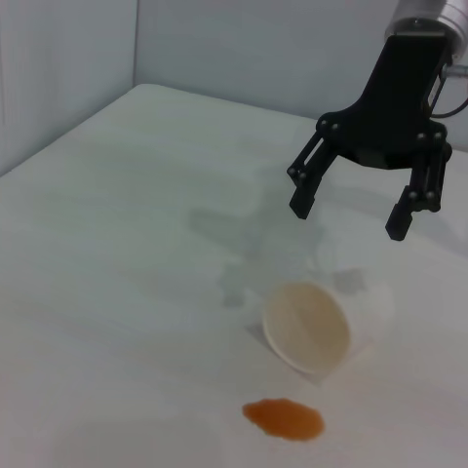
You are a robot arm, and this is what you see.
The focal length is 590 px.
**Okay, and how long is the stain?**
~5.4 cm.

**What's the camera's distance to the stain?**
~39.9 cm.

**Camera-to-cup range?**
~45.0 cm.

